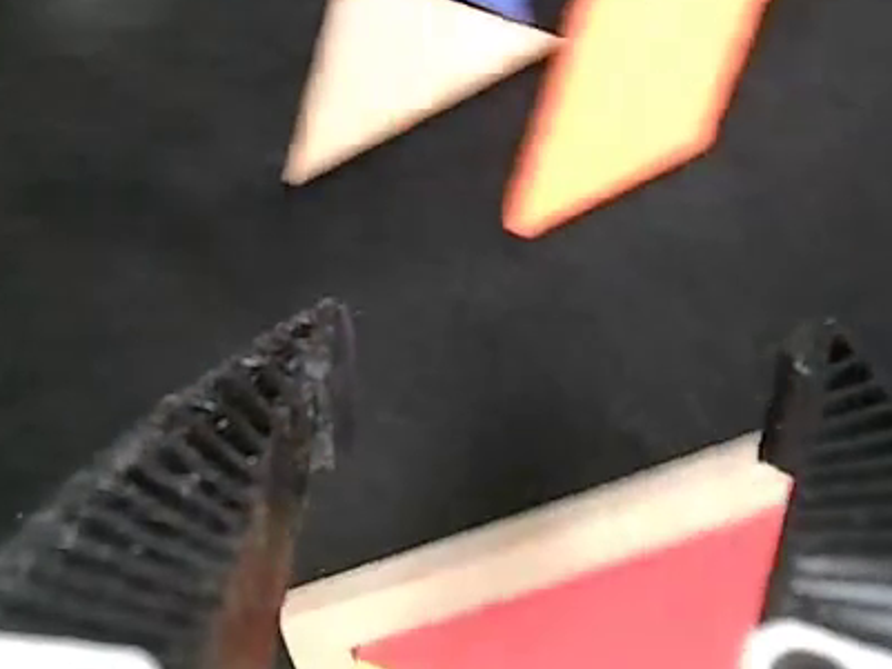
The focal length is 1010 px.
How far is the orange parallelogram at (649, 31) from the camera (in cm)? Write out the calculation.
Physical span ≈ 3.3 cm
Edges: (571, 0), (742, 69)
Span in pixels = √((742 − 571)² + (69 − 0)²) = 184 px
Distance from the camera = focal length × physical span ÷ span in pixels = 1010 × 3.3 ÷ 184 = 18.1 cm
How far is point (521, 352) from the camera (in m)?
0.182
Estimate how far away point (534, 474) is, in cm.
18.7
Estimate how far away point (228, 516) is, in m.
0.094
